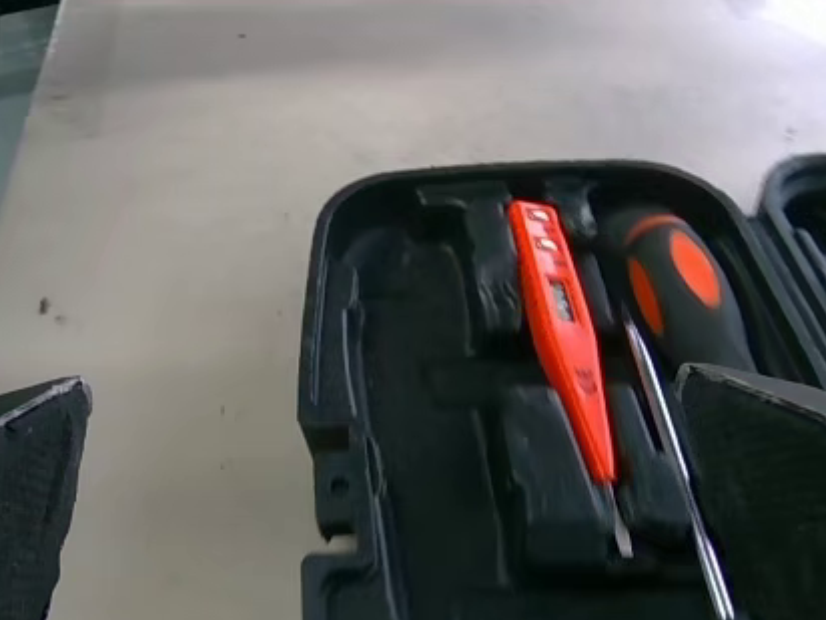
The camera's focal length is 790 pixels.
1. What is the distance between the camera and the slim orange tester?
Its depth is about 9 inches.
